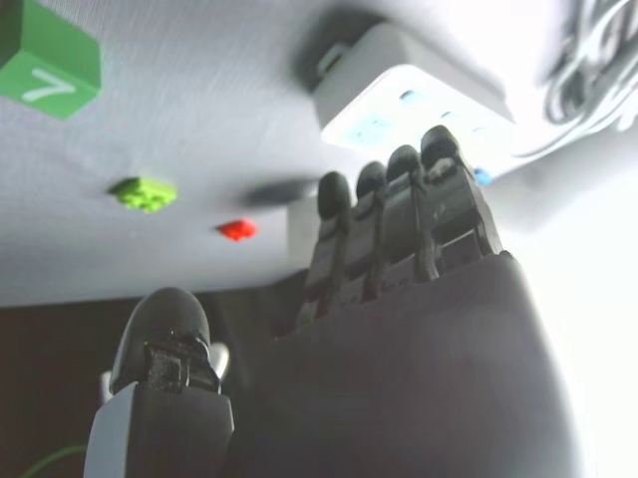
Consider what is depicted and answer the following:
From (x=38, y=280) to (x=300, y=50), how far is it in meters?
0.455

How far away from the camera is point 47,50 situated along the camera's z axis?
114mm

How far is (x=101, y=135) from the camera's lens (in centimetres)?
19.3

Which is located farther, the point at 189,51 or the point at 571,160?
the point at 571,160

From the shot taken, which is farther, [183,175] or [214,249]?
[214,249]

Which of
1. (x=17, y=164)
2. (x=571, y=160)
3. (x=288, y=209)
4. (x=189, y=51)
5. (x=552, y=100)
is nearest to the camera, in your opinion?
(x=189, y=51)

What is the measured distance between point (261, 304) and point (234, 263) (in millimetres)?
250

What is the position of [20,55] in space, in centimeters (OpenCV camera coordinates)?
(-10.8, -6.6, 10.6)

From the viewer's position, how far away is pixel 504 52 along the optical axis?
0.204 m

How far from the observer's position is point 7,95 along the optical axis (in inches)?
4.63

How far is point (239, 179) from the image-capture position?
281 millimetres

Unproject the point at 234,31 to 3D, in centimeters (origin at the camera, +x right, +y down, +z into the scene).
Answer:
(-4.8, -10.1, 15.0)

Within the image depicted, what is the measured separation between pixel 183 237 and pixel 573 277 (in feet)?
1.867

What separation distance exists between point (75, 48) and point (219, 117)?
0.082 metres

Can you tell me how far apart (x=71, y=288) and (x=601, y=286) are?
0.782m

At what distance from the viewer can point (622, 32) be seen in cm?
19.5

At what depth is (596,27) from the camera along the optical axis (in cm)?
16.6

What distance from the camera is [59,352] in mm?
516

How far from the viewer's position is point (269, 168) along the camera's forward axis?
0.275 m

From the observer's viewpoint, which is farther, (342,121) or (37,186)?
(37,186)

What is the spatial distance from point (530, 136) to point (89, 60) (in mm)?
366

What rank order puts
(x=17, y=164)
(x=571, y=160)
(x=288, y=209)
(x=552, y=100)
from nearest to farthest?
(x=17, y=164)
(x=552, y=100)
(x=288, y=209)
(x=571, y=160)

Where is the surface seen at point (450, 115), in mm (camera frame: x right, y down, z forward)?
(70, -82, 200)
